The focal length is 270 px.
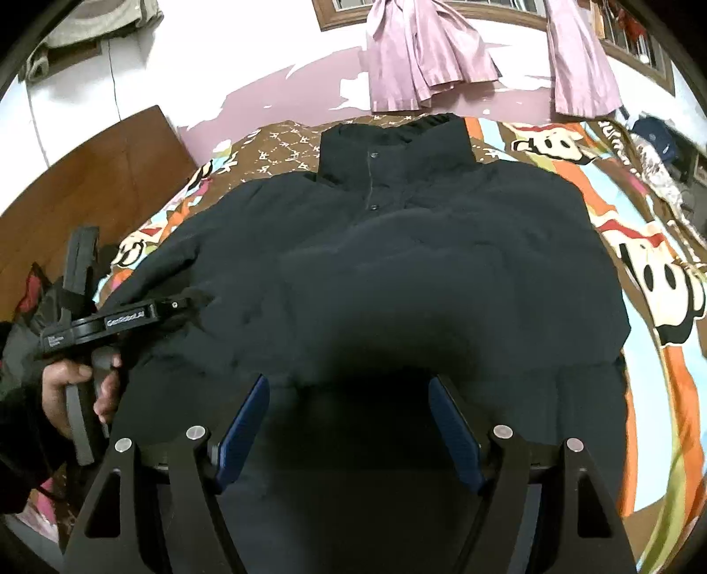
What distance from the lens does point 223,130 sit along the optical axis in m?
1.01

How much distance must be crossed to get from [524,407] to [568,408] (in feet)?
0.12

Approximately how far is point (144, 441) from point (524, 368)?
27.4 centimetres

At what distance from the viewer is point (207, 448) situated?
0.06 m

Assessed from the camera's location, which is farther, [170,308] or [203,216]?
[203,216]

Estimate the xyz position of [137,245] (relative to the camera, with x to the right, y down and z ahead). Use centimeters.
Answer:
(-61.8, -18.3, 60.2)

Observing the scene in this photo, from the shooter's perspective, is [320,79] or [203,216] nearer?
[203,216]

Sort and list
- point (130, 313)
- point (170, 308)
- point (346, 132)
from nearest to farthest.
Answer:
point (130, 313) < point (170, 308) < point (346, 132)

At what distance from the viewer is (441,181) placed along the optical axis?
316 millimetres

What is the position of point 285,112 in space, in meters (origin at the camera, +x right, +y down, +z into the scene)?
(-0.274, -0.847, 0.931)

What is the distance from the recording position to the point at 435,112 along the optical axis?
0.82 metres

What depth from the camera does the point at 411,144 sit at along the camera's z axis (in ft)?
1.10

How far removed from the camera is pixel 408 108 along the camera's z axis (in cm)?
78.3

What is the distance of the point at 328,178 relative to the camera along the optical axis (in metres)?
0.39

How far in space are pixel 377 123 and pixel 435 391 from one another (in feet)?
3.06

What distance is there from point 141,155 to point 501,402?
1.42m

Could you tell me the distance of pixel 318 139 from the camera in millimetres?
734

